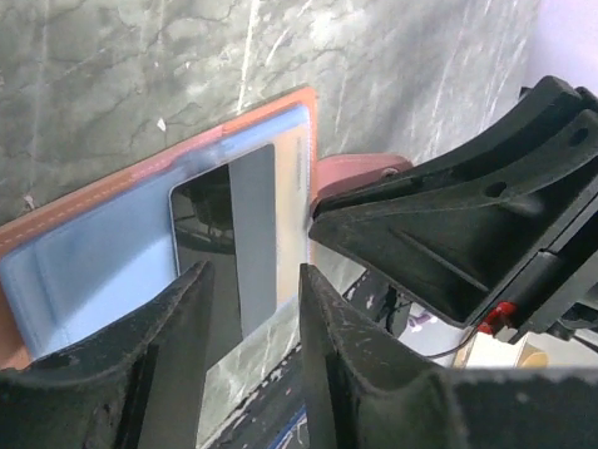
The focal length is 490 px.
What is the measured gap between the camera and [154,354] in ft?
0.266

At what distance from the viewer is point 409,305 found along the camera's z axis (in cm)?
43.5

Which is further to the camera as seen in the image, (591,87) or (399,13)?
(591,87)

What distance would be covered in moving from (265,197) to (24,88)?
0.101m

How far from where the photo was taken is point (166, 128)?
0.516 feet

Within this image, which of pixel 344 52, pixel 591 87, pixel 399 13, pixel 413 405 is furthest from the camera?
pixel 591 87

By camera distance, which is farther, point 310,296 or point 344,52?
point 344,52

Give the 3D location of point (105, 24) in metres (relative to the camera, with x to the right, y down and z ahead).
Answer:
(-0.052, -0.054, 0.128)

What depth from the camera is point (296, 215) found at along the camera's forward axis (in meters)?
0.224

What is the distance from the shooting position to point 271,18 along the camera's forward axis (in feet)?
0.596

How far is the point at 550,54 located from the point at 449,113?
0.297m

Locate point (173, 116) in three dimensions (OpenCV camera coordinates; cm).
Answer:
(-4.1, -3.5, 15.8)

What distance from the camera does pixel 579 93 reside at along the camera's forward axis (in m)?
0.204

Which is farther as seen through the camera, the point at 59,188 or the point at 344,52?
the point at 344,52

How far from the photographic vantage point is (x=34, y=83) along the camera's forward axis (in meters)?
0.117

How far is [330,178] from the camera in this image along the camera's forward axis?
242 millimetres

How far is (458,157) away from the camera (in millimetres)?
220

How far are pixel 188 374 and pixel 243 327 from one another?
12.5 centimetres

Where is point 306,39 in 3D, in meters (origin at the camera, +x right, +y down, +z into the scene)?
(0.003, -0.077, 0.204)

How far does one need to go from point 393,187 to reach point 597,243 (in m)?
0.082

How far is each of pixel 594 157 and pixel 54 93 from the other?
6.90 inches

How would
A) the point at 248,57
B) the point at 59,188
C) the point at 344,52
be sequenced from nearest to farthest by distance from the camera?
the point at 59,188
the point at 248,57
the point at 344,52
